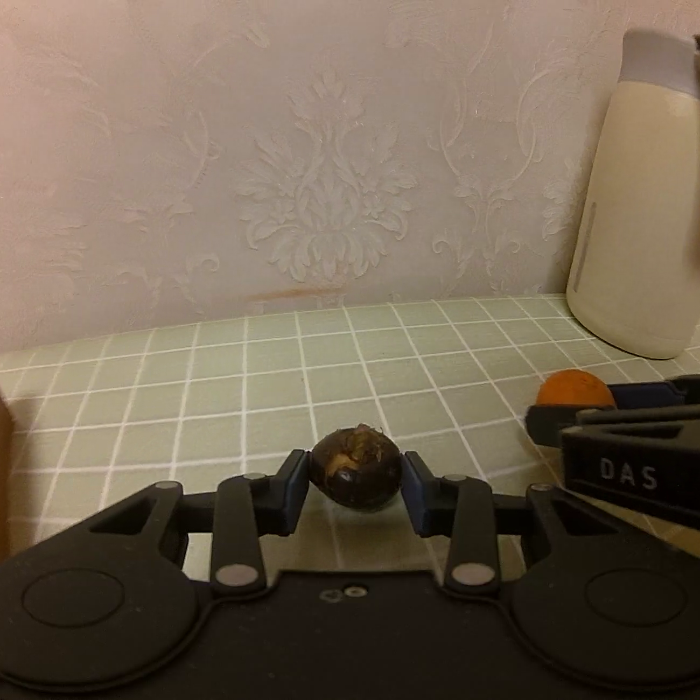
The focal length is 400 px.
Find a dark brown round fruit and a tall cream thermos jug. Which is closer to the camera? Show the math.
Dark brown round fruit: at (357, 473), depth ≈ 13.9 cm
Tall cream thermos jug: at (652, 216), depth ≈ 21.6 cm
Compare the depths: 13.9 < 21.6
Answer: dark brown round fruit
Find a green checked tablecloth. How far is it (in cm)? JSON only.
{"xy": [270, 377], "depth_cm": 24.5}
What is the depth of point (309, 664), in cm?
4.2
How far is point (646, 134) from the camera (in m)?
0.20
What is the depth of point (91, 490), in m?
0.17
